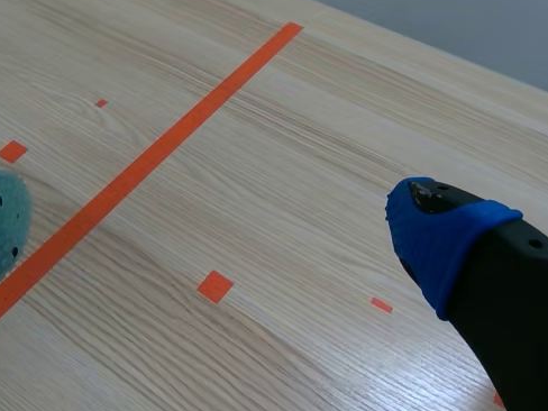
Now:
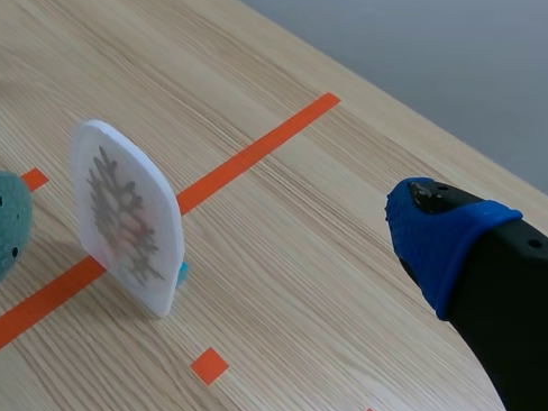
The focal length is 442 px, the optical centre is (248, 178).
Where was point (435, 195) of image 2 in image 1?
on the gripper
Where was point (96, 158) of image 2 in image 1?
moved
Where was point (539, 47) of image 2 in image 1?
out of view
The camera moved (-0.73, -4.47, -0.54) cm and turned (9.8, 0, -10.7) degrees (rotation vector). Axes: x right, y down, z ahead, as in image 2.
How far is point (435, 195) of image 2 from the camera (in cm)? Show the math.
Match in image 1: it moves with the camera, so can't triangulate
Depth by eye ~ 9.4 cm
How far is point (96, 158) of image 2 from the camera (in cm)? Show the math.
Match in image 1: it moved, so can't triangulate
Depth by eye ~ 24.6 cm
